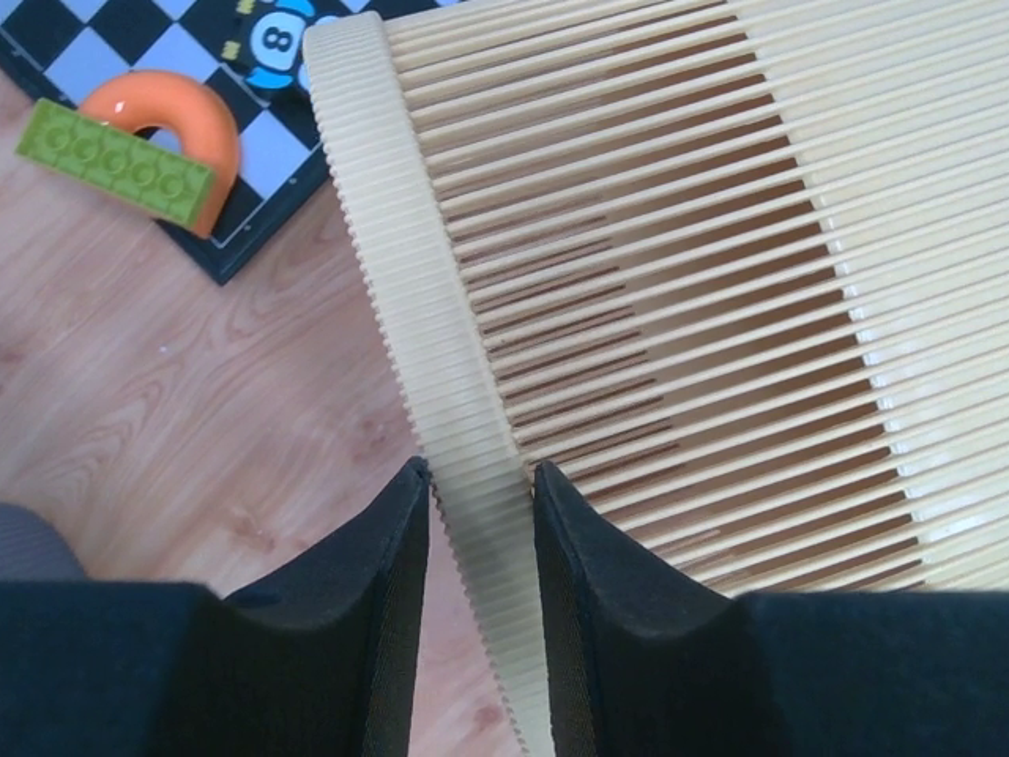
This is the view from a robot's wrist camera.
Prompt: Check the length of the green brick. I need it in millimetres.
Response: The longest side of the green brick is approximately 100 millimetres.

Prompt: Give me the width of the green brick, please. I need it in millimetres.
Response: The estimated width of the green brick is 31 millimetres.

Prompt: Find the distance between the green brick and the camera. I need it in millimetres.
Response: Relative to the camera, the green brick sits at a depth of 345 millimetres.

